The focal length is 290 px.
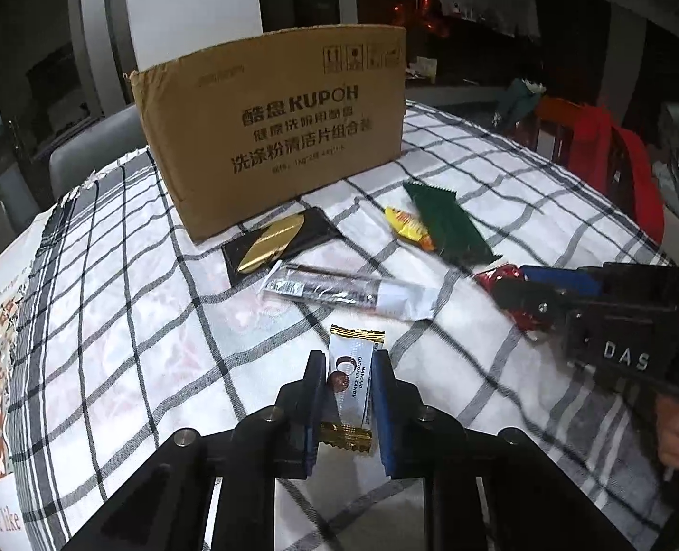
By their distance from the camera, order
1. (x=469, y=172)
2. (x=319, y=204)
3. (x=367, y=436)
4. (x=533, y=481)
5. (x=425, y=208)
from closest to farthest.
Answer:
(x=533, y=481), (x=367, y=436), (x=425, y=208), (x=319, y=204), (x=469, y=172)

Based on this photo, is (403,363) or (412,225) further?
(412,225)

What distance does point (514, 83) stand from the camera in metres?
0.425

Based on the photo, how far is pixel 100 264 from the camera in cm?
22.8

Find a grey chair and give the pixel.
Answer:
[90,148]

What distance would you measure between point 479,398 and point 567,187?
0.311 meters

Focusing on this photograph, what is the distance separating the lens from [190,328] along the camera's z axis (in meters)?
0.171

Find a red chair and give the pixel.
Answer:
[612, 162]

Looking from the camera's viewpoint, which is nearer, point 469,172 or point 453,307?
point 453,307

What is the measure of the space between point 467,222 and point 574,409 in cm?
16.0

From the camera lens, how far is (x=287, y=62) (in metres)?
0.167

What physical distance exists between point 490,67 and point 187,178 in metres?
3.710

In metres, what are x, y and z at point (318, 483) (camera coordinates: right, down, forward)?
(-0.010, 0.095, 0.108)

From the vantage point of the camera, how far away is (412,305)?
0.159 meters

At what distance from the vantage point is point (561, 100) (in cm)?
40.4

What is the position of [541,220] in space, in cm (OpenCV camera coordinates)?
(18.7, -5.3, 22.2)

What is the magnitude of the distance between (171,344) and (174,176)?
11.7 centimetres

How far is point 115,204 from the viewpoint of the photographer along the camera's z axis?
317mm

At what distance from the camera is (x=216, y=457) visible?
0.198 ft
